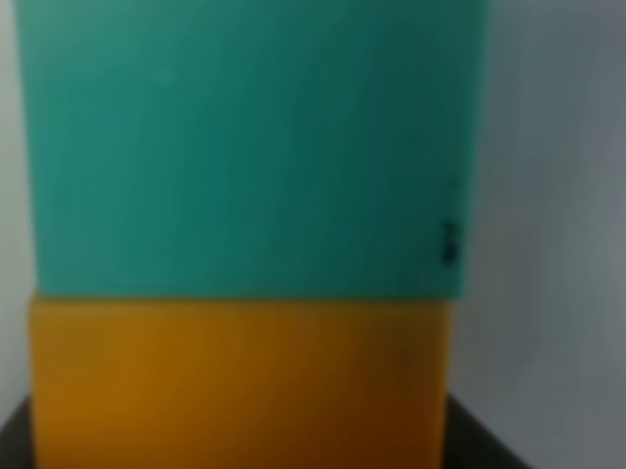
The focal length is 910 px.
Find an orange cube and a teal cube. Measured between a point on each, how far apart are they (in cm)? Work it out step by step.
Orange cube: at (235, 426), depth ≈ 9.8 cm
Teal cube: at (250, 80), depth ≈ 8.7 cm
Gap across the image ≈ 3.6 cm
Depth gap = 9.8 − 8.7 = 1.1 cm
Distance = √(gap across the image² + depth gap²) = √(3.6² + 1.1²) = 3.8 cm
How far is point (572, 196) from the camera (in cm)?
12.0
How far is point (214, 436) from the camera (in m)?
0.098
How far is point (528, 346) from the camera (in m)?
0.127
